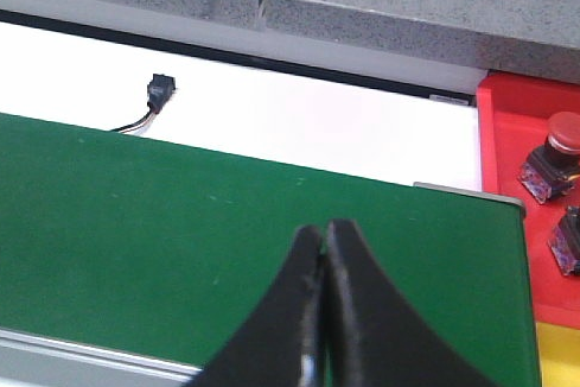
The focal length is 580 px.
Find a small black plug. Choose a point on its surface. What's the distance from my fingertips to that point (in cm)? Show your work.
Where the fingertips would meet: at (335, 270), depth ≈ 11.7 cm
Small black plug: at (161, 87), depth ≈ 54.6 cm
Ahead = object depth - fingertip depth = 54.6 - 11.7 = 42.9 cm
Right of the fingertips ≈ -15.1 cm
Down from the fingertips ≈ -5.3 cm
Distance = sqrt(ahead^2 + right^2 + down^2) = sqrt(42.9^2 + (-15.1)^2 + (-5.3)^2) = 45.8 cm
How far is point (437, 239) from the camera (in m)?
0.38
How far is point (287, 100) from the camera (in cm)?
56.5
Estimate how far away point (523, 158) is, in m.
0.54
